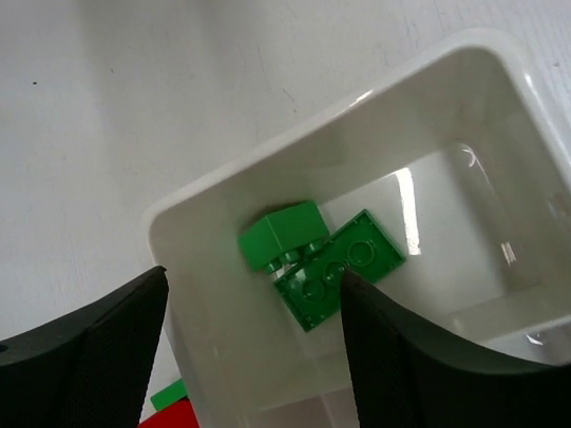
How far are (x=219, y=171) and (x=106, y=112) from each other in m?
0.182

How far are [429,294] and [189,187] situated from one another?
0.129 metres

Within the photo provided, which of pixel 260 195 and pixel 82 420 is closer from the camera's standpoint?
pixel 82 420

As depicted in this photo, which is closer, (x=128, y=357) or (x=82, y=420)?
(x=82, y=420)

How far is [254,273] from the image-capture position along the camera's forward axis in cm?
21.5

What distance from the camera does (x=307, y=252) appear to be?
200 millimetres

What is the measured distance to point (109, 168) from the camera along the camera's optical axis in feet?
0.932

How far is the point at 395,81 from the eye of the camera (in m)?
0.126

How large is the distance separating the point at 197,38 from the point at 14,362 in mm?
238

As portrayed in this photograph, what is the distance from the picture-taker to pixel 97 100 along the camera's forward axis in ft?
0.948

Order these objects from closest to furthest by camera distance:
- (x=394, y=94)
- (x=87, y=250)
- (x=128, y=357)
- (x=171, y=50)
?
(x=128, y=357), (x=394, y=94), (x=171, y=50), (x=87, y=250)

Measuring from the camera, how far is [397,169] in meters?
0.211

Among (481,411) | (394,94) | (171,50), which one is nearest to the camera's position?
(481,411)

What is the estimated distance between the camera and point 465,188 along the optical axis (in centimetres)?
20.1

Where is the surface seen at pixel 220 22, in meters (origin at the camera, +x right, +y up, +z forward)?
(-0.040, 0.117, 0.255)

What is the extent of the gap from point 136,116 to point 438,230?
7.99 inches

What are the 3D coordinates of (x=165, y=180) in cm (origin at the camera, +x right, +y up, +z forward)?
(-7.8, 2.2, 26.7)

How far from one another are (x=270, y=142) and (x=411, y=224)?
10.1 cm

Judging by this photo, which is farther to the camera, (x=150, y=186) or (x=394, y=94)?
(x=150, y=186)

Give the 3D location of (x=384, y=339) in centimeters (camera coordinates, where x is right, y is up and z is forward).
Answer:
(2.2, -2.8, 9.2)

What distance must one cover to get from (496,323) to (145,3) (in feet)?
0.912

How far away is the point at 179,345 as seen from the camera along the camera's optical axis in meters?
0.150

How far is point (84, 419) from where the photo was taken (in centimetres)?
8.2
